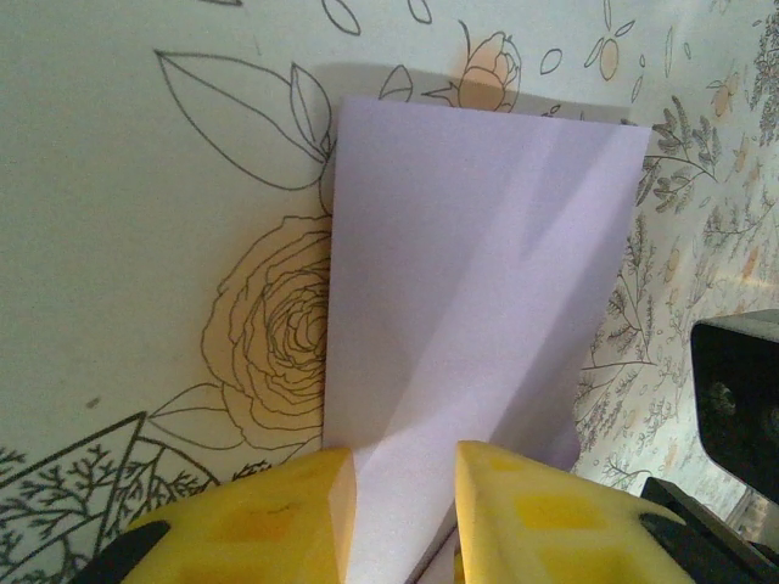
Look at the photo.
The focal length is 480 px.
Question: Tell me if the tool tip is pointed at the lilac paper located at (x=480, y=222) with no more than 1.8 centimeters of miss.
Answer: No.

